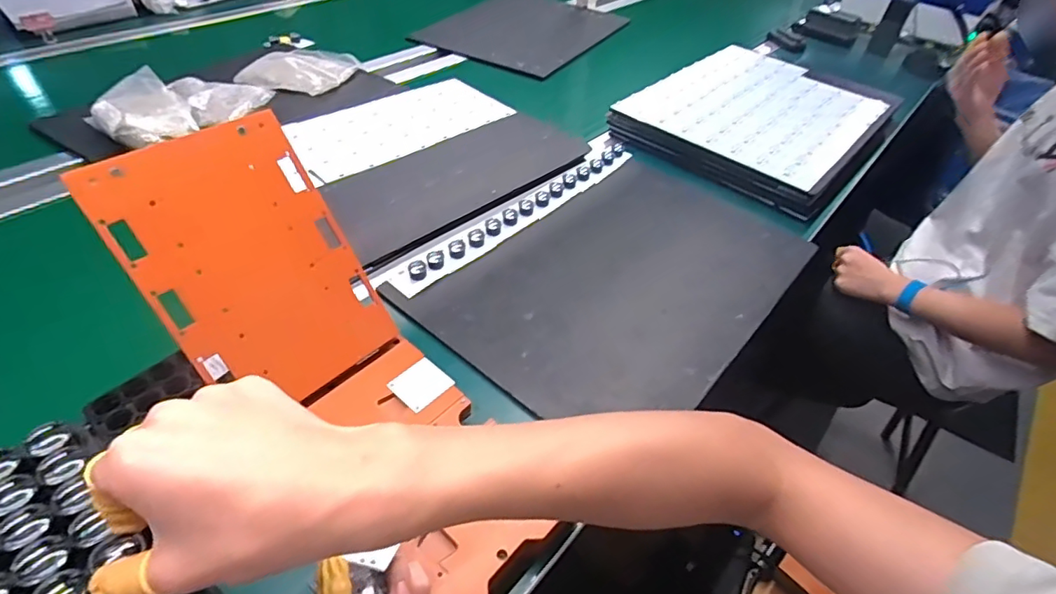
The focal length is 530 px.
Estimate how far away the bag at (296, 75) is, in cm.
99.3
